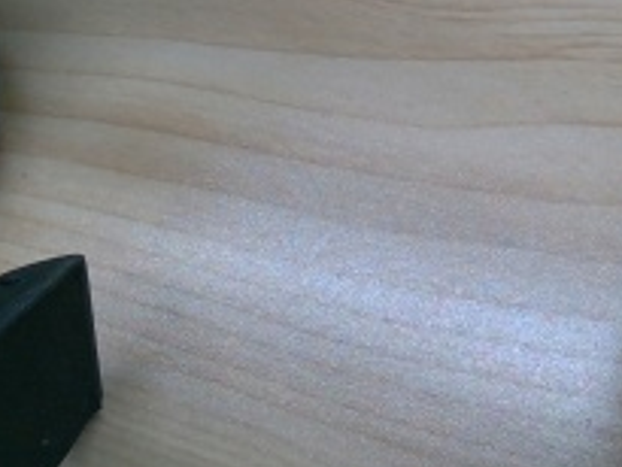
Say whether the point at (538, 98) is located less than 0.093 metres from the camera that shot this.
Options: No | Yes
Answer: No
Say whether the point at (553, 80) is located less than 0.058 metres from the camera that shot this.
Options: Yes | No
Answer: No
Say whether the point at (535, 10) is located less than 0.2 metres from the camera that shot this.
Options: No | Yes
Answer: Yes
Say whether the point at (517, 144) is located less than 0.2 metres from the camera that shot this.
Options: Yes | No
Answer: Yes
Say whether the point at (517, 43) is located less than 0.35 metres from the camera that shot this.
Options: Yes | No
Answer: Yes
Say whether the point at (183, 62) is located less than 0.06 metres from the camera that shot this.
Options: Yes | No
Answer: No
